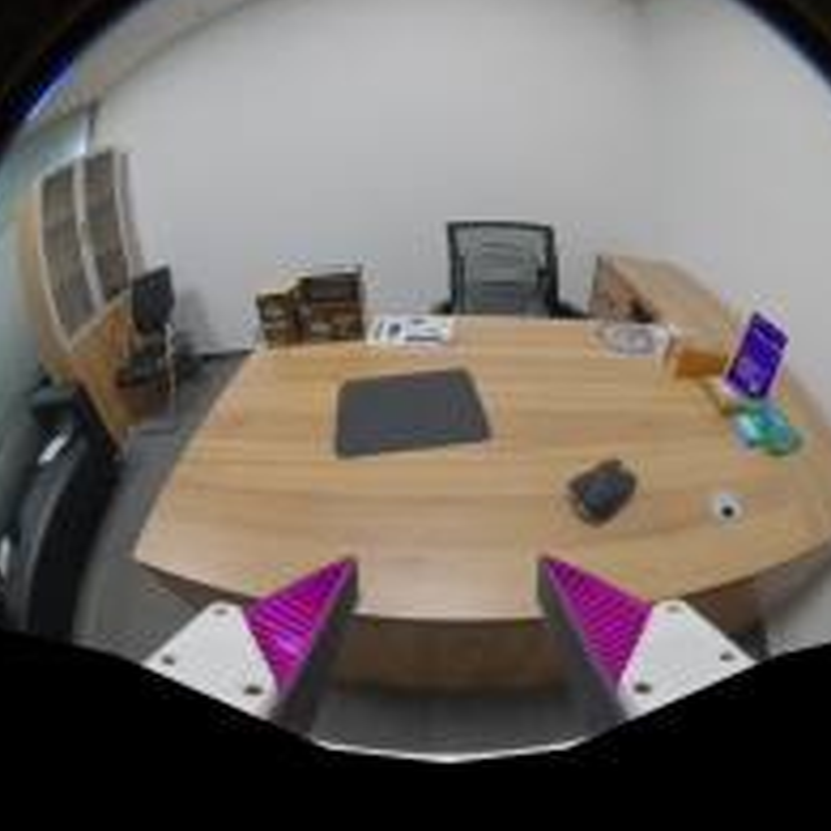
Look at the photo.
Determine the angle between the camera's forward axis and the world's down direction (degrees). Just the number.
50
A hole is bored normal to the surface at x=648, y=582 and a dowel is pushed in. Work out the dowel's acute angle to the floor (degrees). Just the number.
90
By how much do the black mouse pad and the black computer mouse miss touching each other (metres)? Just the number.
0.16
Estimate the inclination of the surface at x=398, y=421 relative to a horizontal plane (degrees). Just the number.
1
